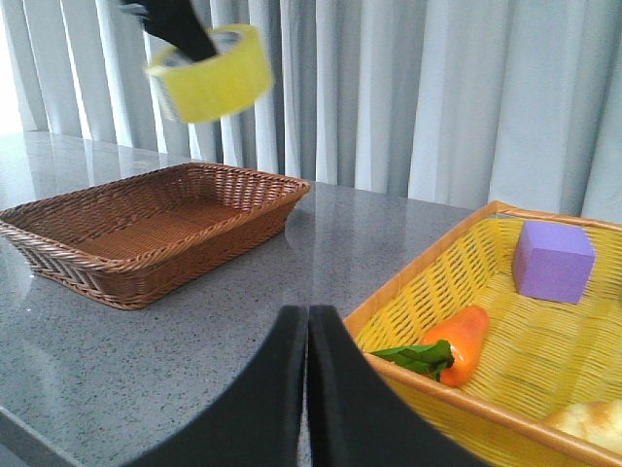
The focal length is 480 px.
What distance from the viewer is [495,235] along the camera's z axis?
1.805 feet

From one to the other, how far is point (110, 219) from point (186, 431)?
658mm

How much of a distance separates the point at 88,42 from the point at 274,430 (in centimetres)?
124.5

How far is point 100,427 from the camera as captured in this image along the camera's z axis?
1.121 ft

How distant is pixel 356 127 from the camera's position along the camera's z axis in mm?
875

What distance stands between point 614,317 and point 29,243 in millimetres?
580

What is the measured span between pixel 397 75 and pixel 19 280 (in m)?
0.63

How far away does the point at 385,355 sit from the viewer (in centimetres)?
30.1

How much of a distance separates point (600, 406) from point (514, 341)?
13.2 cm

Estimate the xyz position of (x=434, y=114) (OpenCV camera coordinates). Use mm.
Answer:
(201, -171, 759)

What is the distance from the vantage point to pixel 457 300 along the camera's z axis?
448mm

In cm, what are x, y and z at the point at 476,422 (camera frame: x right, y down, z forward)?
(8.8, 10.5, 25.2)

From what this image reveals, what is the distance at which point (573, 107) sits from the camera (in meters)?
0.68

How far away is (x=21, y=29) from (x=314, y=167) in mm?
910

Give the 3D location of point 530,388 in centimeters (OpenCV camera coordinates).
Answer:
(16.7, 12.5, 36.2)

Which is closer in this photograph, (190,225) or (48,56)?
(190,225)

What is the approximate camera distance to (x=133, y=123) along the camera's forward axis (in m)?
1.11

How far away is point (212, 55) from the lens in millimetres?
411

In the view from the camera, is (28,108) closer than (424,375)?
No

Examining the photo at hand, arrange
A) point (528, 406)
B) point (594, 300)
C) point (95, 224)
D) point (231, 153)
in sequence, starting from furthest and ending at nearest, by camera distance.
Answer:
1. point (231, 153)
2. point (95, 224)
3. point (594, 300)
4. point (528, 406)

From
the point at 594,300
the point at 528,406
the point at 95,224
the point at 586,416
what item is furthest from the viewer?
the point at 95,224

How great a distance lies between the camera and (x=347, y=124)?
88.2 centimetres

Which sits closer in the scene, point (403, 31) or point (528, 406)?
point (528, 406)
